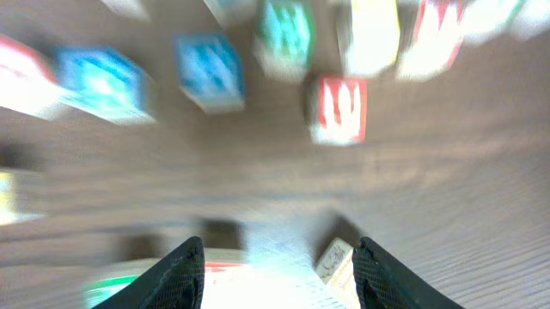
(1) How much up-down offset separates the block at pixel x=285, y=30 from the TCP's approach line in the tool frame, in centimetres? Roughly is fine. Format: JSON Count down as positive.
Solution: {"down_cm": -7}
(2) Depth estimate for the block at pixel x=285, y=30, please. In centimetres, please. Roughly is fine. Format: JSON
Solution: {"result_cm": 18}
